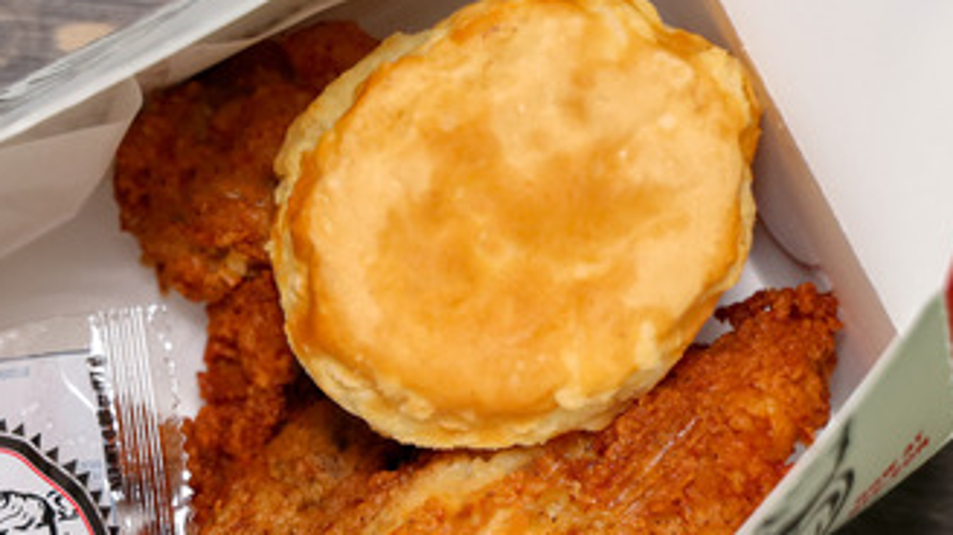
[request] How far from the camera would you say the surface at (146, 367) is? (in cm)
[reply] 32.5
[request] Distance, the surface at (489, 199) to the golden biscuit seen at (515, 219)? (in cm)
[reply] 0.5
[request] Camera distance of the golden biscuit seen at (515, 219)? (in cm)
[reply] 29.6
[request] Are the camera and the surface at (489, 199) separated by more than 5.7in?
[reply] yes
